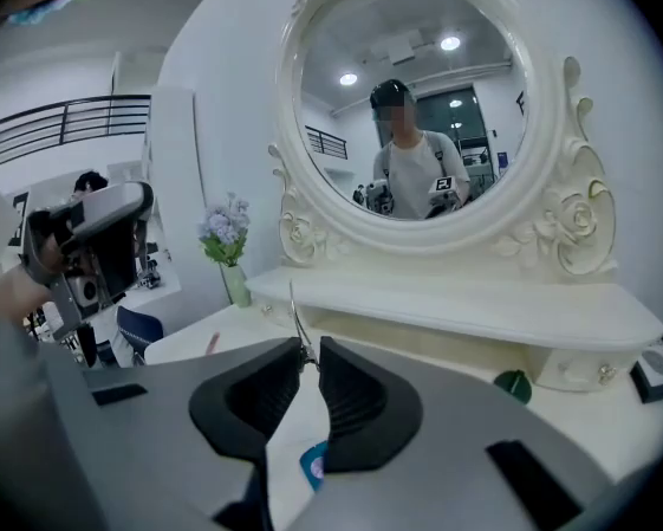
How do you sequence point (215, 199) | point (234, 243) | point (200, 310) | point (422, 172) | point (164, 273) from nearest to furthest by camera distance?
point (422, 172), point (234, 243), point (215, 199), point (200, 310), point (164, 273)

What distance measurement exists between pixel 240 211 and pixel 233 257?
0.127 meters

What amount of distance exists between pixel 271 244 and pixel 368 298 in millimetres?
376

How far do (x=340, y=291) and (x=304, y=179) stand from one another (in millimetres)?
239

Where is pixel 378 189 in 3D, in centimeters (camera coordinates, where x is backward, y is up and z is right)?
(-31.2, 13.9, 9.0)

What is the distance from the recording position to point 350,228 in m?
0.333

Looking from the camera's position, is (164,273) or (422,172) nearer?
(422,172)

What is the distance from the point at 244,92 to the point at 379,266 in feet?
2.191

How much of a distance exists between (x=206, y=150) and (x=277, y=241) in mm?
680

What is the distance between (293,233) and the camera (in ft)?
1.348

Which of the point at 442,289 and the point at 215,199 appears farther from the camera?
the point at 215,199

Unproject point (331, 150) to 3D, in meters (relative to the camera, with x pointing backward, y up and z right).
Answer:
(-0.336, 0.242, 0.003)

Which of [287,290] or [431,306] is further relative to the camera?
[287,290]

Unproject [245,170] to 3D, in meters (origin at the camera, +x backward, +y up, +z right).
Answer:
(-0.503, 0.312, -0.283)

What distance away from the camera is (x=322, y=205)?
0.343 meters

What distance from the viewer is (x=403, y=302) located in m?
0.245

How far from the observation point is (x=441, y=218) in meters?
0.249

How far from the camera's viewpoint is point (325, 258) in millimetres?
408

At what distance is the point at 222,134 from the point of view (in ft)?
1.730

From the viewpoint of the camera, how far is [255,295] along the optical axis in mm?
402

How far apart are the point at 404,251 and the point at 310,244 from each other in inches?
8.38

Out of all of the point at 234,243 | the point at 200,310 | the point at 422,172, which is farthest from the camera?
the point at 200,310

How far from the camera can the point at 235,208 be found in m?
0.394
